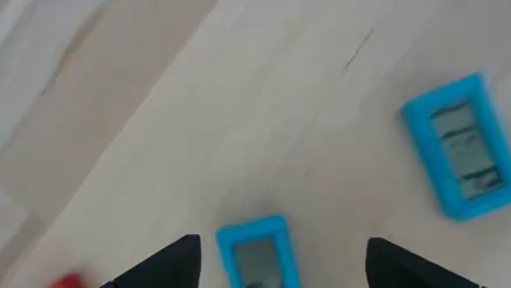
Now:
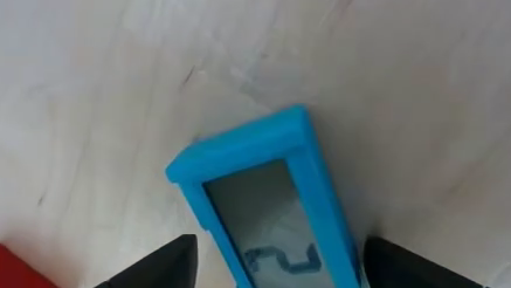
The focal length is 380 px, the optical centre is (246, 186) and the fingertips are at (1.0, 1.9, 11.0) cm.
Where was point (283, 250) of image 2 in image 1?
[266, 287]
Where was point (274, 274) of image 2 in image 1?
out of view
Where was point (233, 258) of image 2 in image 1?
out of view
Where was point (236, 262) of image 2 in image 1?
out of view
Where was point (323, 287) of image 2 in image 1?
out of view
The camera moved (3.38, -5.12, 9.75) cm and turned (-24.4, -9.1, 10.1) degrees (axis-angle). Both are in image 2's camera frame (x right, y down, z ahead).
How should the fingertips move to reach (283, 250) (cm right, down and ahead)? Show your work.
Match in image 1: (266, 287)
Lens distortion: small
Without the rotation = (266, 287) rotated by (24.4, 9.1, -10.1) degrees = (330, 113)
Disparity in y = 113 - 250 = -137 px
Pixels from centre = 113 - 186 = -73 px
Depth = (focal length × move down - pixels from centre × move ahead) / disparity = (380 × (-5.12) - (-73) × 9.75) / (-137) = (-1945.6 - (-711.75)) / (-137) = -1233.85 / (-137) = 9.0 cm
Right of the camera = (x - centre x) × depth / focal length = (283 - 246) × 9.0 / 380 = 0.9 cm
Down from the camera = (y - centre y) × depth / focal length = (250 - 186) × 9.0 / 380 = 1.5 cm
From the fingertips = (right, down, depth) - fingertips = (0.9, 1.5, 9.0) - (1.0, 1.9, 11.0) = (-0.1, -0.4, -2.0) cm
Would the fingertips close on that exact spot? maybe
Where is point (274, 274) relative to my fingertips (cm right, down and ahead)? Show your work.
Match in image 1: out of view, so can't triangulate
Depth by eye ≈ 9.9 cm
Right of the camera = (x - centre x) × depth / focal length = (274 - 246) × 9.9 / 380 = 0.7 cm
Down from the camera = (y - centre y) × depth / focal length = (274 - 186) × 9.9 / 380 = 2.3 cm
From the fingertips = (right, down, depth) - fingertips = (0.7, 2.3, 9.9) - (1.0, 1.9, 11.0) = (-0.3, 0.4, -1.1) cm
Would the fingertips close on that exact spot? yes
